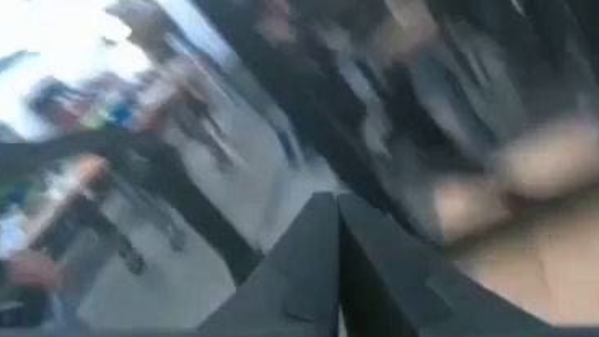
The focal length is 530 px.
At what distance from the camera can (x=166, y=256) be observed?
414.1 centimetres

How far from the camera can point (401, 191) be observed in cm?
76.2

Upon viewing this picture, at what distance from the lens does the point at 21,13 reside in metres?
3.608

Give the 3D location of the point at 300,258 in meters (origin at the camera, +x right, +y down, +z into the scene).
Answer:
(0.000, 0.013, 0.080)

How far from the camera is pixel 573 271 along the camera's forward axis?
0.648m

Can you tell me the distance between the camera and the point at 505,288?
2.296 ft

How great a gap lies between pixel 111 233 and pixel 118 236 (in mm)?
55

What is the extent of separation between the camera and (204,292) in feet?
10.940

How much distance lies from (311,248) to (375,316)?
0.046 ft

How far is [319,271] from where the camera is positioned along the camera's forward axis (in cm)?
7.7

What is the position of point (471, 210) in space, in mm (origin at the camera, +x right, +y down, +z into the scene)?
(262, 64, 831)

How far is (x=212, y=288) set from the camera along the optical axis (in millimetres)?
3291

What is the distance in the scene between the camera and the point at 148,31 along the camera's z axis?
3841mm

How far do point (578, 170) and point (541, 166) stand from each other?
65 millimetres

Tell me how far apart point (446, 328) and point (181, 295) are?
3611 millimetres

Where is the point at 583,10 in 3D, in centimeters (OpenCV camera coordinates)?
(32.1, -17.8, 60.0)
